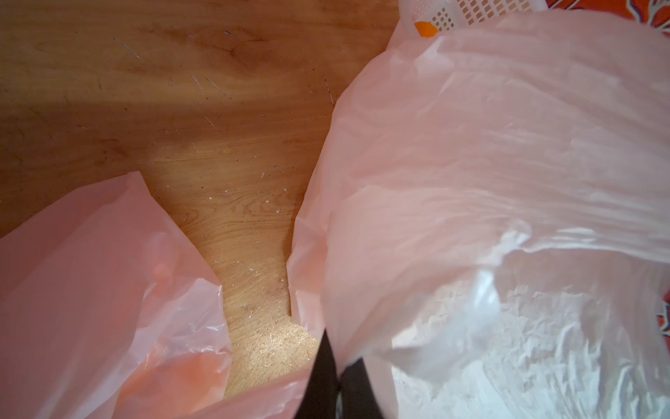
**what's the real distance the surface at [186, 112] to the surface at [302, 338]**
Roughly 29.8 cm in a straight line.

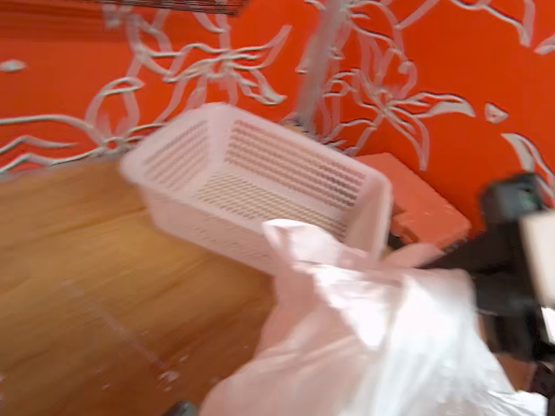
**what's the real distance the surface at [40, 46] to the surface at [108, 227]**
Roughly 22.7 cm in a straight line.

